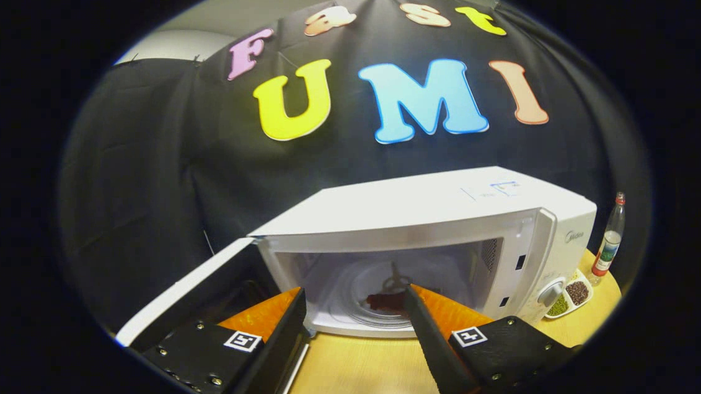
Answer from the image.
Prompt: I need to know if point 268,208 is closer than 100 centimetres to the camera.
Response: yep

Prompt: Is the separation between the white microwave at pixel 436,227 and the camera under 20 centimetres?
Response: yep

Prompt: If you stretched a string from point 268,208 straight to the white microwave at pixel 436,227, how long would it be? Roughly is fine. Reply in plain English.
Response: Roughly 65 centimetres in a straight line.

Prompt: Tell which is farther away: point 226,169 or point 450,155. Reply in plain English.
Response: Point 226,169, I'd say.

